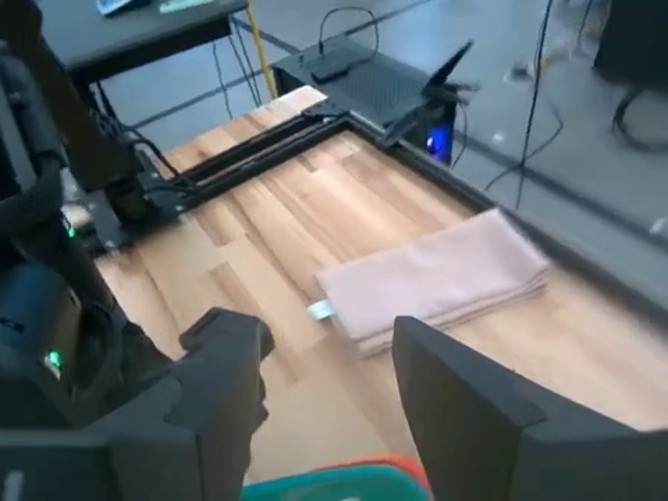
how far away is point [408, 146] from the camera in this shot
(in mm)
About 687 mm from the camera.
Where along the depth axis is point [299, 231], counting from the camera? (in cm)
Its depth is about 60.8 cm.
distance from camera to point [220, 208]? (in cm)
66.1 cm.
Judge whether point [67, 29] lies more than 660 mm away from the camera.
Yes.
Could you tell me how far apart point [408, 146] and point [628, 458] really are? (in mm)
Estimated: 669 mm.
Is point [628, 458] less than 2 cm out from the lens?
No.
